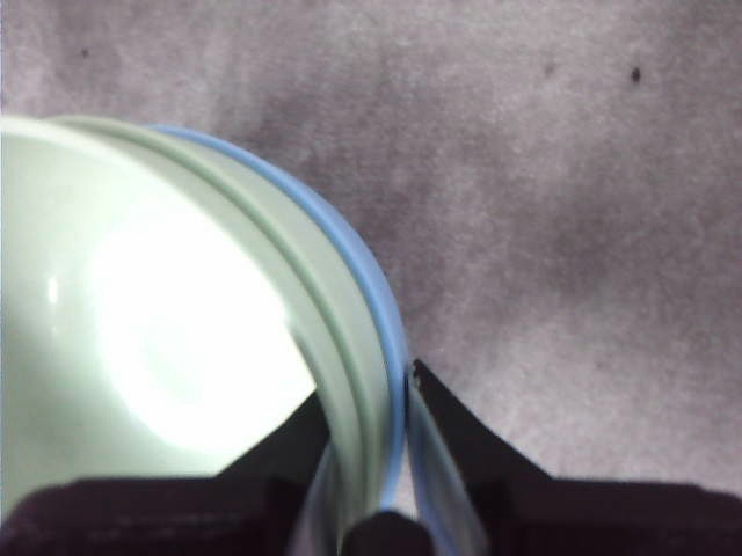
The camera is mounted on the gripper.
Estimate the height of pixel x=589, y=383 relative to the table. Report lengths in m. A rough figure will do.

~0.00 metres

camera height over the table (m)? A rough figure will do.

~0.17 metres

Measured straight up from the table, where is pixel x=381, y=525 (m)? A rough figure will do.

~0.11 metres

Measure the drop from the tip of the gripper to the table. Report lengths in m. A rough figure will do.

~0.04 metres

